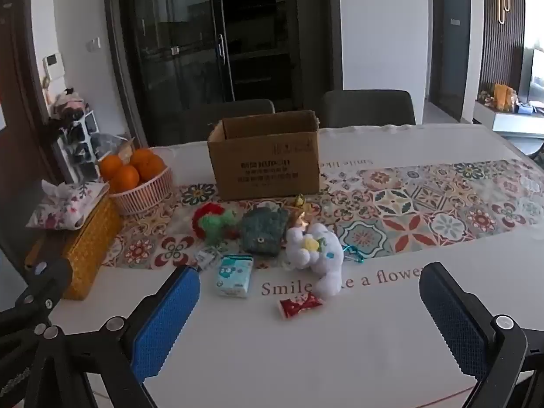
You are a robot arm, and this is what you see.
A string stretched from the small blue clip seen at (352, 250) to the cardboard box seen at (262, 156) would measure two hundred fifty-nine millimetres.
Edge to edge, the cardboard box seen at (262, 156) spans two hundred twenty-seven millimetres.
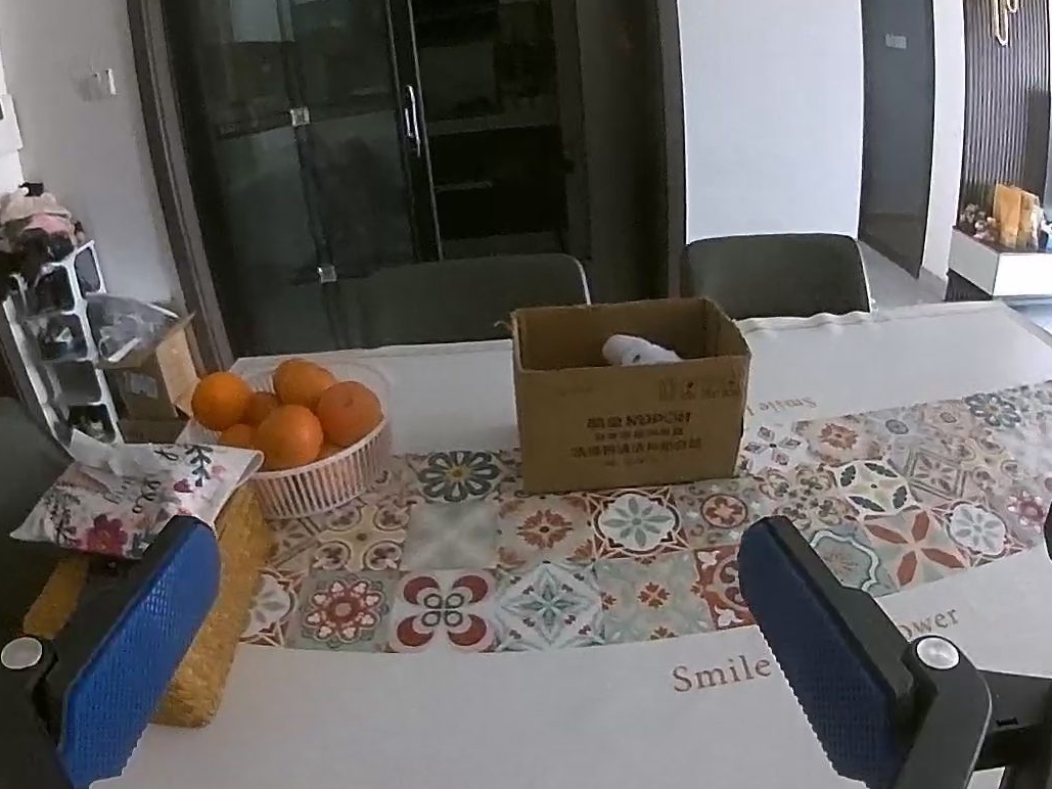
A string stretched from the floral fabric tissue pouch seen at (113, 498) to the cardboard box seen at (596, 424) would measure four hundred sixty millimetres.
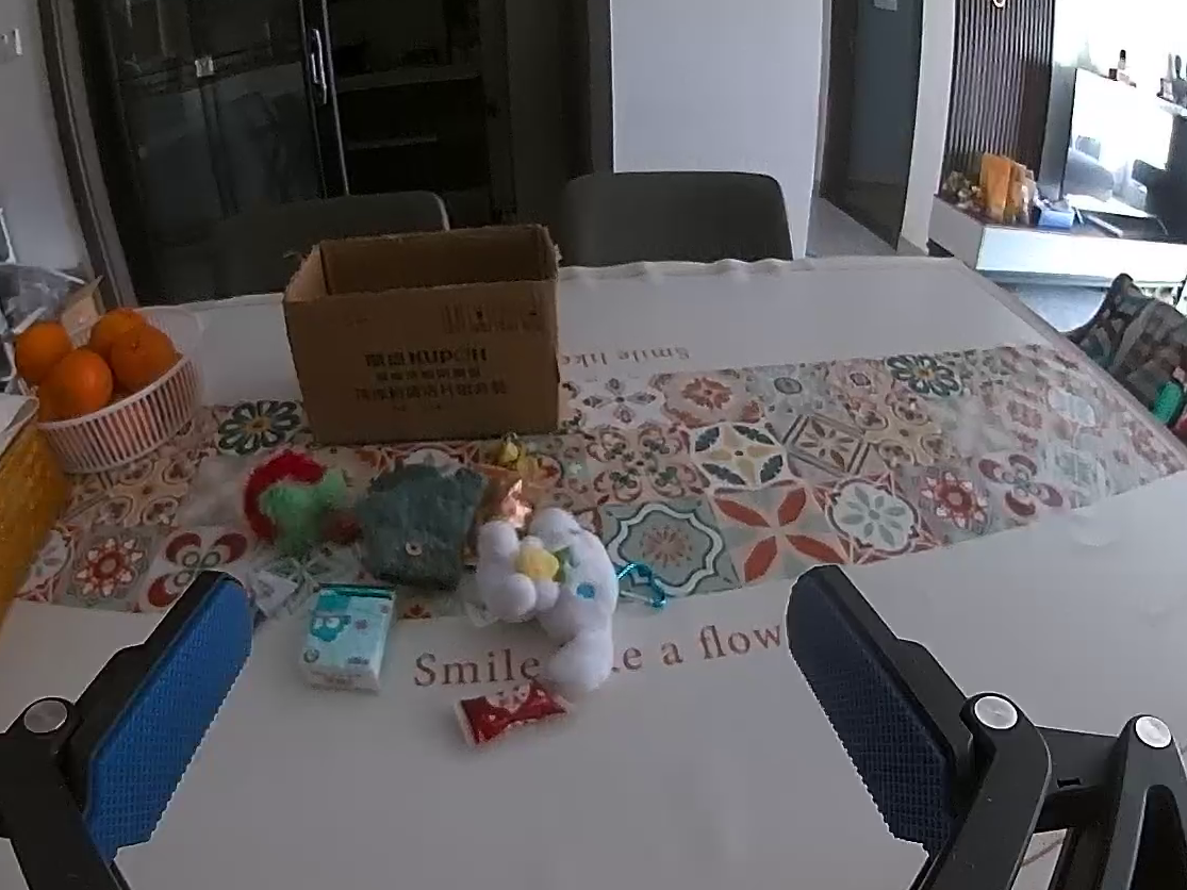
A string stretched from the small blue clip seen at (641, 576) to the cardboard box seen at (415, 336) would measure two hundred sixty-one millimetres.
